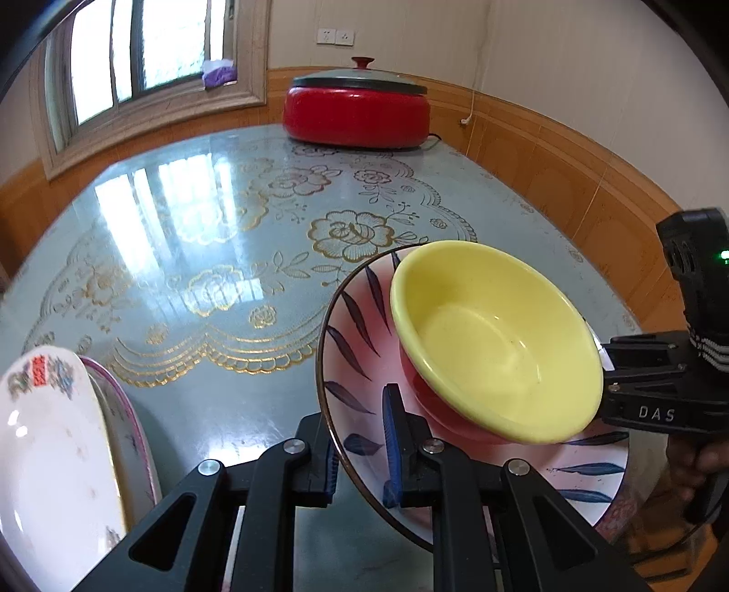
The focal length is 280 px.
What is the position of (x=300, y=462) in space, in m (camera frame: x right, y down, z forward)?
(-0.018, 0.042, 0.072)

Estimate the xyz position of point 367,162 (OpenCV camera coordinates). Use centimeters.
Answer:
(0.6, -26.6, 42.6)

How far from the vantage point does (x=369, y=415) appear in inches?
4.50

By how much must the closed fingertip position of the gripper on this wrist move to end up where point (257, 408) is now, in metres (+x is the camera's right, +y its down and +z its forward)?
(-0.063, 0.019, 0.023)

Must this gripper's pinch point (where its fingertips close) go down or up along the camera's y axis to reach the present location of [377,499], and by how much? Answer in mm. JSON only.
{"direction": "down", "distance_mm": 22}

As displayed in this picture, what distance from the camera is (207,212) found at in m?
0.289

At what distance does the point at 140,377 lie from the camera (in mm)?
150

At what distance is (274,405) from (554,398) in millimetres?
156

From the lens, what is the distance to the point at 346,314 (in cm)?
13.1

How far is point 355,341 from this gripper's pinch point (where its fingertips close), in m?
0.024

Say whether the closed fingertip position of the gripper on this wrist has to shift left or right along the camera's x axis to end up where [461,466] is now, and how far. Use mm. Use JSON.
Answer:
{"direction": "right", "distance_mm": 27}

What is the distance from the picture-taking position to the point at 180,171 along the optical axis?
389mm

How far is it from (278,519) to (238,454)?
0.105m

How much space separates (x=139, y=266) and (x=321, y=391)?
0.264 meters

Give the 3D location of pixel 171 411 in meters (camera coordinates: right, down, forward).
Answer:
(-0.122, 0.060, 0.141)

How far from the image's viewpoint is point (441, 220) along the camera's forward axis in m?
0.314

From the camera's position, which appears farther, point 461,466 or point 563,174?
point 563,174

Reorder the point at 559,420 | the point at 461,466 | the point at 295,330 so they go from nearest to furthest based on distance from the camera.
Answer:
the point at 461,466, the point at 559,420, the point at 295,330

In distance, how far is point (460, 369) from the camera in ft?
0.462

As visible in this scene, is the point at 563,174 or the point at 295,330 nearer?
the point at 295,330

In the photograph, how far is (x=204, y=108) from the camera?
86.2cm

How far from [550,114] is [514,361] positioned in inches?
52.58

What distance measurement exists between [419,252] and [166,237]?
0.285 meters

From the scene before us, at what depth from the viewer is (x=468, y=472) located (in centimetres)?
6.4

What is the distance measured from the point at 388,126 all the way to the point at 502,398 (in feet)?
1.642

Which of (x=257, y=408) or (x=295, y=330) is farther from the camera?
(x=295, y=330)

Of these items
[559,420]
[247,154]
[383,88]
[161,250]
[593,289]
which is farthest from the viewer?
[247,154]
